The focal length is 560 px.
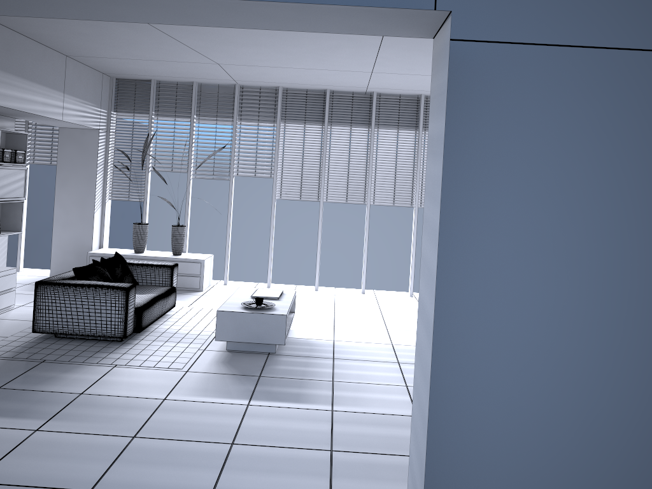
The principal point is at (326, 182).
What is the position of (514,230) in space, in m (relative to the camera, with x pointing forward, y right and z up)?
(2.26, 0.76, -0.20)

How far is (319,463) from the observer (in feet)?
10.6

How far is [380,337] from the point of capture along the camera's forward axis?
6.05m

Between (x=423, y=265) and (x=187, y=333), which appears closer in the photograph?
(x=423, y=265)

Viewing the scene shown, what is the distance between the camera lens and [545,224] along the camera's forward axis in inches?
89.0

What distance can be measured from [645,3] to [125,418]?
3.73 meters

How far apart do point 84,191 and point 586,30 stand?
761 centimetres

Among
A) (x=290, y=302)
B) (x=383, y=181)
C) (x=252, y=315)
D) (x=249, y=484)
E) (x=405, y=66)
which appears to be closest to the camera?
(x=249, y=484)

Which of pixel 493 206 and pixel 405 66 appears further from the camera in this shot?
pixel 405 66

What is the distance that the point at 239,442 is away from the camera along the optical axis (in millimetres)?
3436

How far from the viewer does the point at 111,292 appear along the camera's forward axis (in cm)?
519

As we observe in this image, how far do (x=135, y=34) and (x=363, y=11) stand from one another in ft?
14.9

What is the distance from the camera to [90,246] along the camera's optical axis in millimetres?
8269

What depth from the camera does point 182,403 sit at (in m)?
3.96

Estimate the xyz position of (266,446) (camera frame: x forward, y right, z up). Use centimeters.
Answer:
(341, -36, -160)

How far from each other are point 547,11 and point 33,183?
613 inches

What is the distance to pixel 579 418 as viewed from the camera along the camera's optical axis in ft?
7.39

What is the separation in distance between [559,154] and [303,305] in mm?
5534

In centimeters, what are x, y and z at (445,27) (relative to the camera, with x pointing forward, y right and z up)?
(202, 43, 55)

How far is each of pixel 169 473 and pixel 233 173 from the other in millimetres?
5788

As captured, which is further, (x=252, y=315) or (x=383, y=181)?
(x=383, y=181)

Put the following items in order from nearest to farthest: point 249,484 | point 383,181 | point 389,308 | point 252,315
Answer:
point 249,484 < point 252,315 < point 389,308 < point 383,181

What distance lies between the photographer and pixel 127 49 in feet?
21.7
